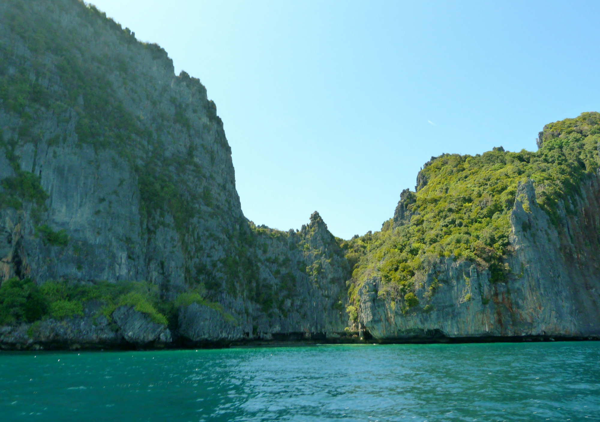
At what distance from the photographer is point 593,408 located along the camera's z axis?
48.6ft

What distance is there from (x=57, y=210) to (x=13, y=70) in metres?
24.3

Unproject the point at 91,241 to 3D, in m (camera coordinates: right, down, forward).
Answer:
(-28.92, 4.21, 57.69)

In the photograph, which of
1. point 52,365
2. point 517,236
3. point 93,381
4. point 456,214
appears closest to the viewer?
point 93,381

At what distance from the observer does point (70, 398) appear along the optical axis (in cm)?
1722

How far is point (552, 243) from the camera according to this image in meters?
63.8

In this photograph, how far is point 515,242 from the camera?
6172 centimetres

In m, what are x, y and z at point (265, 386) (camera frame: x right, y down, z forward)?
(-1.80, 9.11, 21.55)

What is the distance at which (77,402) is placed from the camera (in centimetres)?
1648

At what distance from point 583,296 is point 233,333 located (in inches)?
2109

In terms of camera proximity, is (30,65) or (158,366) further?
(30,65)

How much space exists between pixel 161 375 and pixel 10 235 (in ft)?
114

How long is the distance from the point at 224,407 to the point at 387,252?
6560 centimetres

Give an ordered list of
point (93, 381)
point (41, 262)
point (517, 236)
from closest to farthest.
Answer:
point (93, 381)
point (41, 262)
point (517, 236)

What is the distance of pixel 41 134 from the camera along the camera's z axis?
194ft

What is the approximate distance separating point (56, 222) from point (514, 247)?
6490 centimetres

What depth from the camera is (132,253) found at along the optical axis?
63.4 m

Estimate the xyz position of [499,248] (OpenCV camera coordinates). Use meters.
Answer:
(30.02, 5.68, 62.41)

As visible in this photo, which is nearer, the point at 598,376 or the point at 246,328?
the point at 598,376

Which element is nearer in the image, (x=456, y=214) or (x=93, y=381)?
(x=93, y=381)

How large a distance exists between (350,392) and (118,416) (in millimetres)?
10213

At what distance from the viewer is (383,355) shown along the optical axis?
42594 mm

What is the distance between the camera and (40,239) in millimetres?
52156
